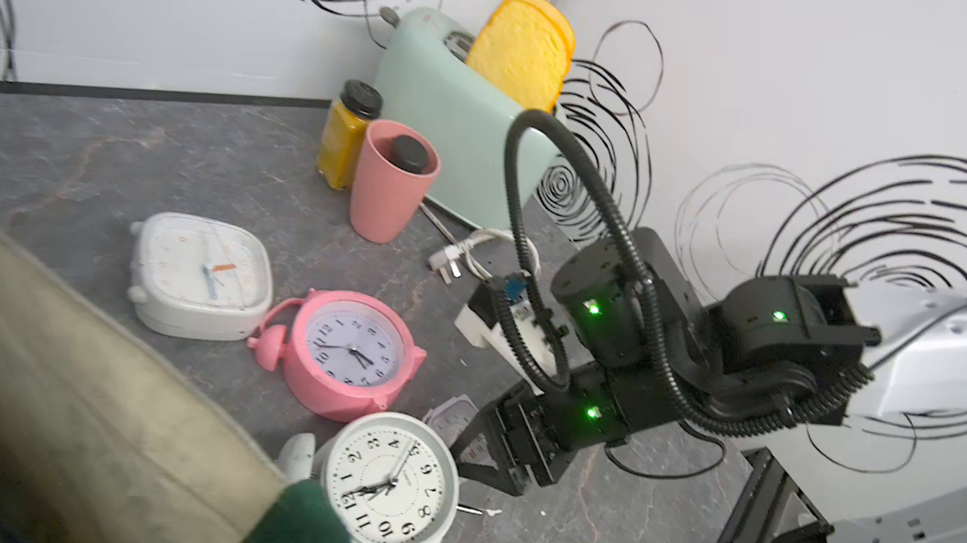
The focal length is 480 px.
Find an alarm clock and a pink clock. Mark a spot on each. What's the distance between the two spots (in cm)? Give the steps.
Alarm clock: pixel (202, 272), depth ≈ 37.7 cm
Pink clock: pixel (350, 352), depth ≈ 41.6 cm
Difference in the image plane ≈ 12.1 cm
Depth difference = 41.6 − 37.7 = 3.9 cm
Total distance = √(difference in the image plane² + depth difference²) = √(12.1² + 3.9²) = 12.7 cm
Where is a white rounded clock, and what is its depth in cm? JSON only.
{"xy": [383, 468], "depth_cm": 35.6}
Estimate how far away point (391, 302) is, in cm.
50.7
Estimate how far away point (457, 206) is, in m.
0.616
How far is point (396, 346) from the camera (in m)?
0.440
